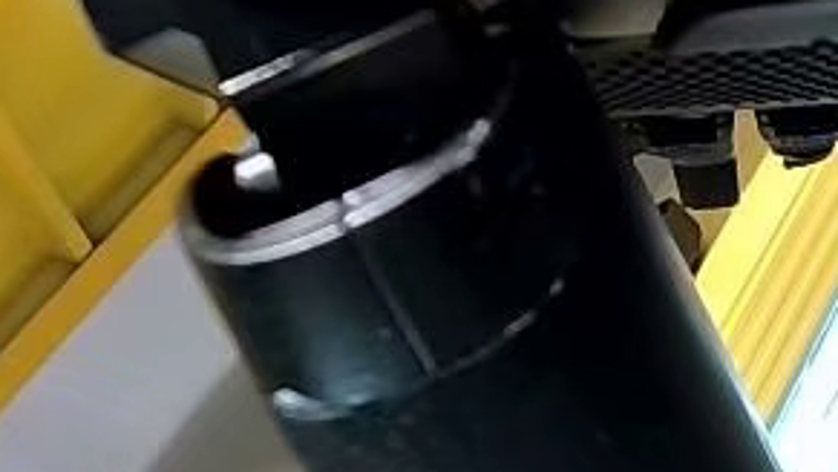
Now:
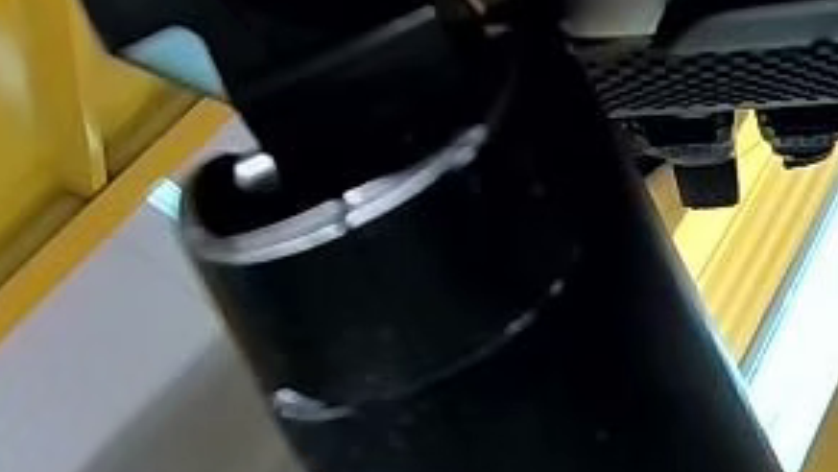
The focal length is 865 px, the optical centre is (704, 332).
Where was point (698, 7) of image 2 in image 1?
on the gripper
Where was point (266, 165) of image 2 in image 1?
on the gripper
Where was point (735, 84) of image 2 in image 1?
on the gripper
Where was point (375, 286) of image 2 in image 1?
on the gripper
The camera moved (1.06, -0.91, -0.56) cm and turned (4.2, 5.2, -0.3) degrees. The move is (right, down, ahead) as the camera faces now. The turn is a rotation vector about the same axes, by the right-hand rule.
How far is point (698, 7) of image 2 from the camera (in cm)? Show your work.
Match in image 1: it moves with the camera, so can't triangulate
Depth ~ 6.6 cm
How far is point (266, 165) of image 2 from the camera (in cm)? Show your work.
Match in image 1: it moves with the camera, so can't triangulate
Depth ~ 6.4 cm
